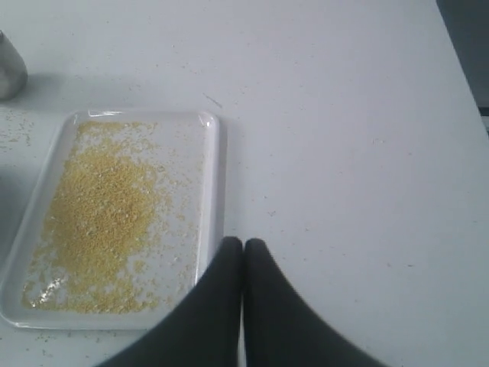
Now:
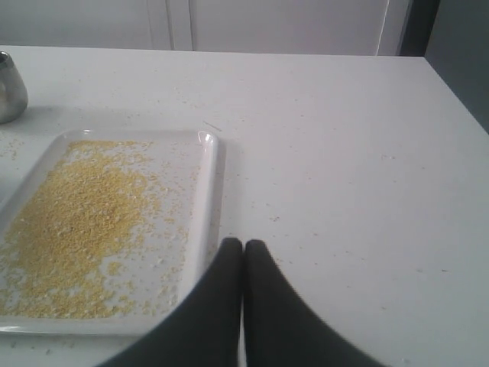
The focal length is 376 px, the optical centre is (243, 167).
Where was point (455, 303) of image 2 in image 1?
[413, 297]
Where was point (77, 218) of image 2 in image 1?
[100, 217]
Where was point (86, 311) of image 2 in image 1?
[122, 307]
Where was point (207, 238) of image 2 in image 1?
[214, 236]
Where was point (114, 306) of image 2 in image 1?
[144, 302]
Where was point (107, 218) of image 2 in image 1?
[126, 216]
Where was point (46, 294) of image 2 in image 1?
[87, 292]
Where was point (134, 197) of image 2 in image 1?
[147, 192]
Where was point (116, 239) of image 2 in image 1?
[137, 238]
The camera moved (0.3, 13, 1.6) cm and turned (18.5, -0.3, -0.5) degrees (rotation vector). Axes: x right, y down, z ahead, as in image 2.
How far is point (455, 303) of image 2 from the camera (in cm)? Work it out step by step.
In image 1: (413, 297)
Lens distortion: small
With the camera's turn undone = (413, 297) rotated by (-18.5, 0.3, 0.5) degrees = (447, 459)
Shift in y = 459 - 303 = 156 px
Pixels from centre = 459 - 167 = 292 px
Depth = (focal length * move down - pixels from centre * move ahead) / shift = (376 * 13 - 292 * 1.6) / 156 = (4888 - 467.2) / 156 = 4420.8 / 156 = 28.3 cm
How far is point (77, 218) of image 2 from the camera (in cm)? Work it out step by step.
In image 1: (100, 217)
Lens distortion: small
With the camera's turn undone = (100, 217) rotated by (-18.5, 0.3, 0.5) degrees = (87, 349)
Shift in y = 349 - 218 = 131 px
Pixels from centre = 349 - 167 = 182 px
Depth = (focal length * move down - pixels from centre * move ahead) / shift = (376 * 13 - 182 * 1.6) / 131 = (4888 - 291.2) / 131 = 4596.8 / 131 = 35.1 cm
